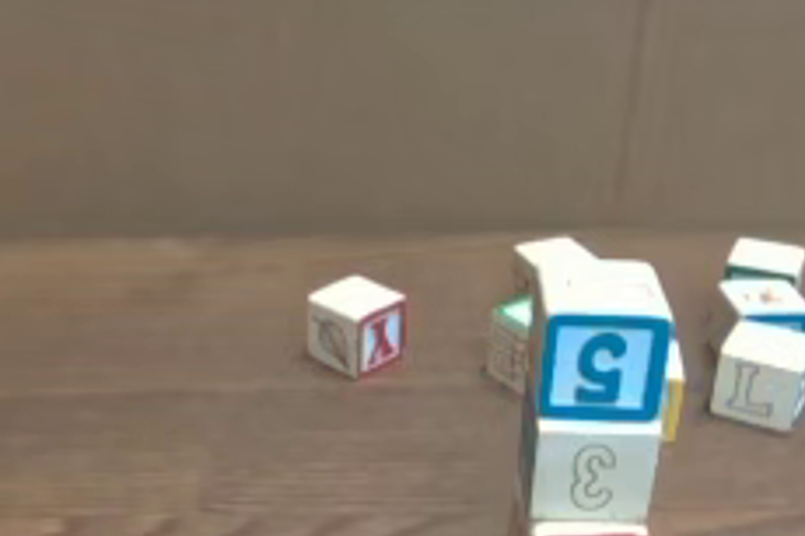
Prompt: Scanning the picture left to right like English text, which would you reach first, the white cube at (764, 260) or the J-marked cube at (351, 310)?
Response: the J-marked cube

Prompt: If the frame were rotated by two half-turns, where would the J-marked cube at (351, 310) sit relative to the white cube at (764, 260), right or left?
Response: left

